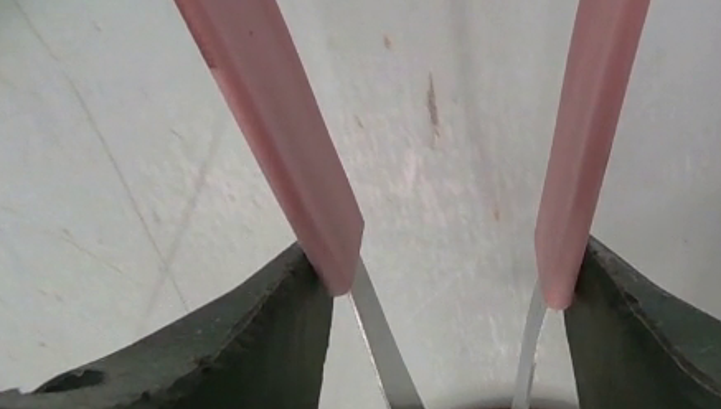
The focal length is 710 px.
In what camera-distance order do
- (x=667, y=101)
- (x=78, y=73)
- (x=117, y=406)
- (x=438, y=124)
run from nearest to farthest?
1. (x=117, y=406)
2. (x=667, y=101)
3. (x=438, y=124)
4. (x=78, y=73)

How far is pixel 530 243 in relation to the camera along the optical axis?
22.8 centimetres

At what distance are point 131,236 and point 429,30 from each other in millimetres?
140

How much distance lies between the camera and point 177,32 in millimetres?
216

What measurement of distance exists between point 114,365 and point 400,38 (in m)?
0.14

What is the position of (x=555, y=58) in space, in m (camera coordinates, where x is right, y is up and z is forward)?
(0.054, 0.041, 0.191)

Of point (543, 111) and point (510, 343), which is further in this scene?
point (510, 343)

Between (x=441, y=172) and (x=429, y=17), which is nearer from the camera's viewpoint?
(x=429, y=17)

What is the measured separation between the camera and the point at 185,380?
0.259ft

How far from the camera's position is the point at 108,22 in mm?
220

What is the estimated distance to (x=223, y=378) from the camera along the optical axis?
83 mm

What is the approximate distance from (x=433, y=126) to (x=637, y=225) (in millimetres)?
71

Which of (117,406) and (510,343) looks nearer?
(117,406)

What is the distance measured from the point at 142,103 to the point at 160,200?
38 mm

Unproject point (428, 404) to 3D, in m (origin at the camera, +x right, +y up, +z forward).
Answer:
(0.028, -0.079, 0.285)

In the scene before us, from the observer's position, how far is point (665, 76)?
185 millimetres

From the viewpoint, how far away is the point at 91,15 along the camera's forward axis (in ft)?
0.72

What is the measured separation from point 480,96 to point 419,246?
6.1cm

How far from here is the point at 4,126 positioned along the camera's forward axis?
0.835 ft

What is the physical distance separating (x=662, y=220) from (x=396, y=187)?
0.275ft

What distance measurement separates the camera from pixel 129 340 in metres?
0.30

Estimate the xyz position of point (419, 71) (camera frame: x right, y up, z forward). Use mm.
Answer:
(18, 39, 203)

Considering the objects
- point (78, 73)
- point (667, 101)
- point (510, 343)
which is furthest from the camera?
point (510, 343)
